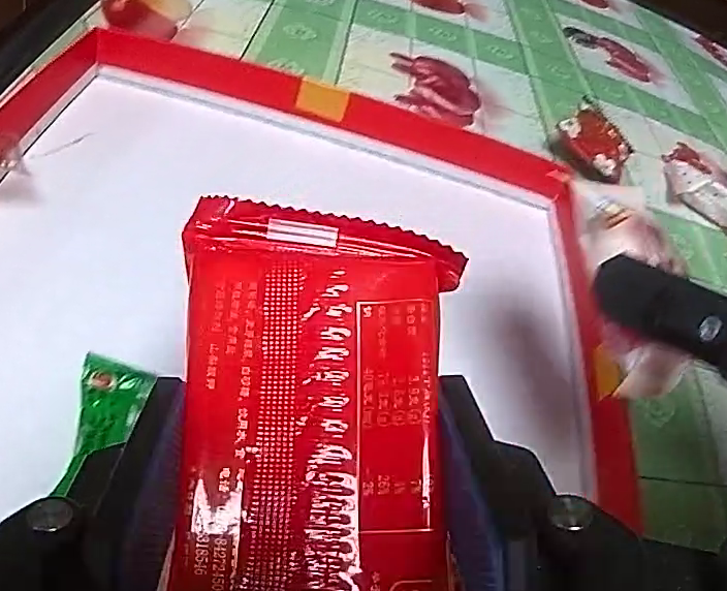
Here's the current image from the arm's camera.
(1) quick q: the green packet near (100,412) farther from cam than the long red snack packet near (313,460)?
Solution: yep
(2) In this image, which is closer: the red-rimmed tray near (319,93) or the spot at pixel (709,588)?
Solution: the spot at pixel (709,588)
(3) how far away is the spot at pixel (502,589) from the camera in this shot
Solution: approx. 75 mm
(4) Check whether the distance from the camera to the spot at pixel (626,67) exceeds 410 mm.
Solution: yep
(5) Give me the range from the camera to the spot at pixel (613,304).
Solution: approx. 160 mm
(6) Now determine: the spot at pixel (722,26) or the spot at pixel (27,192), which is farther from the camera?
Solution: the spot at pixel (722,26)
